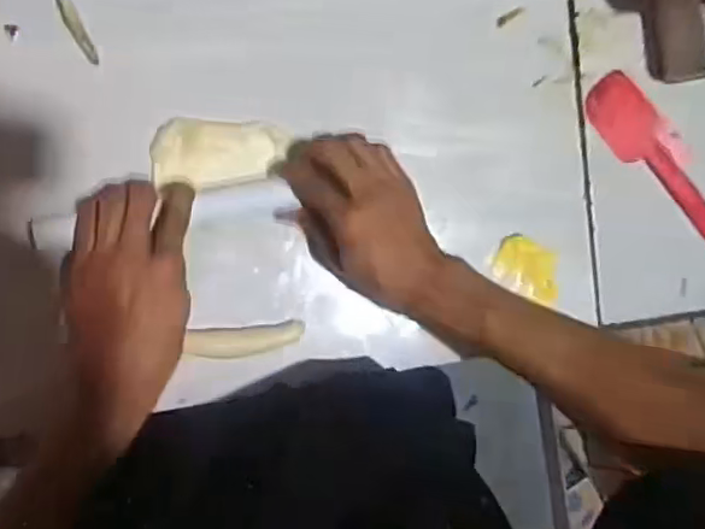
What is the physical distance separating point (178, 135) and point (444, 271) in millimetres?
214

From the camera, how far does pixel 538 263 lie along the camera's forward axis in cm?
53.9

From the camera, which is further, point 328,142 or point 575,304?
point 575,304

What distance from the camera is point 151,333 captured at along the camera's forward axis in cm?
42.2

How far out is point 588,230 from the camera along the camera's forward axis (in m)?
0.556

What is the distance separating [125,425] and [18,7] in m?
0.297

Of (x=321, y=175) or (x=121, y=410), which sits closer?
(x=121, y=410)

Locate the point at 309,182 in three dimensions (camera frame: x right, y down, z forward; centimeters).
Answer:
(-3.0, -5.6, 45.9)

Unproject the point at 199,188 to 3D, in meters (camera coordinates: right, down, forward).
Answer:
(-0.113, -0.056, 0.487)

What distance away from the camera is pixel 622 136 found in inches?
21.75

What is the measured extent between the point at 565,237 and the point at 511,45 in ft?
0.520

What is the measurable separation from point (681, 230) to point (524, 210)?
13.1 centimetres

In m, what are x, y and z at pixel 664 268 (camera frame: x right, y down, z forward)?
(0.256, 0.003, 0.569)

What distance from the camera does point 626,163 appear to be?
1.788ft

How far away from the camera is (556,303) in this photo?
545mm

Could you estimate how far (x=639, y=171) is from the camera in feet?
1.792

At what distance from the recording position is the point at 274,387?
0.478 m

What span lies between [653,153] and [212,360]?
0.387 metres

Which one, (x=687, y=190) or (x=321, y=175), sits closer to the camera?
(x=321, y=175)

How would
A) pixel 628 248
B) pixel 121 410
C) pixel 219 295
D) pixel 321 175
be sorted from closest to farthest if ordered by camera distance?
pixel 121 410, pixel 321 175, pixel 219 295, pixel 628 248

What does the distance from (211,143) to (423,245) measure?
0.172 m

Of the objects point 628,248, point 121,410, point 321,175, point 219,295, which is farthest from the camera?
point 628,248

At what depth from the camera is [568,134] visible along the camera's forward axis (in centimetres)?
54.4
